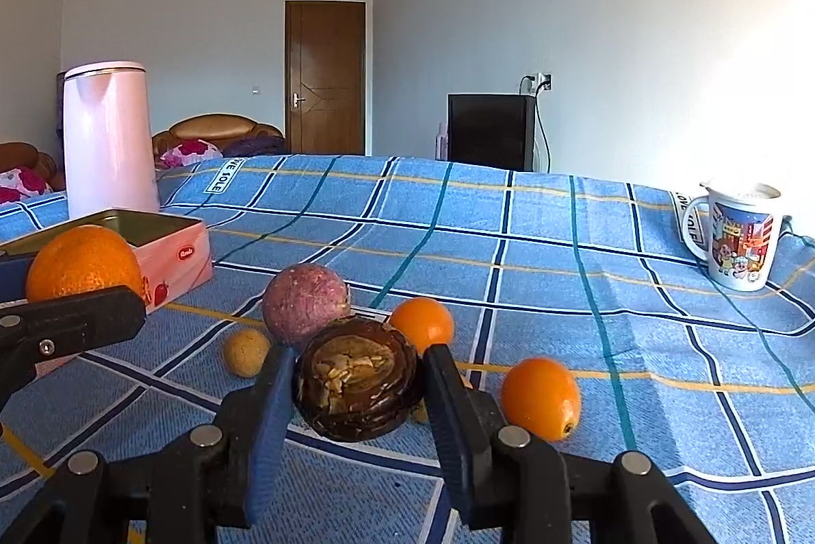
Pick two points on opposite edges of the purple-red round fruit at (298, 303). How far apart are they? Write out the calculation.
Actual size ≈ 4.8 cm
Edge pixels: (267, 325), (338, 276)
Apparent size = √((338 - 267)² + (325 - 276)²) = 86 px
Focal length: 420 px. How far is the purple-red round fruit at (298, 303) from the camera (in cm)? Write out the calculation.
Distance = focal length · actual size / apparent size = 420 · 4.8 / 86 = 23.4 cm
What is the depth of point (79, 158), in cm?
45.2
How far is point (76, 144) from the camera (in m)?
0.45
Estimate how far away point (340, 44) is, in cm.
424.6
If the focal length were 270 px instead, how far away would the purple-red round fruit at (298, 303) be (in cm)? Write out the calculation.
Distance = focal length · actual size / apparent size = 270 · 4.8 / 86 = 15.1 cm
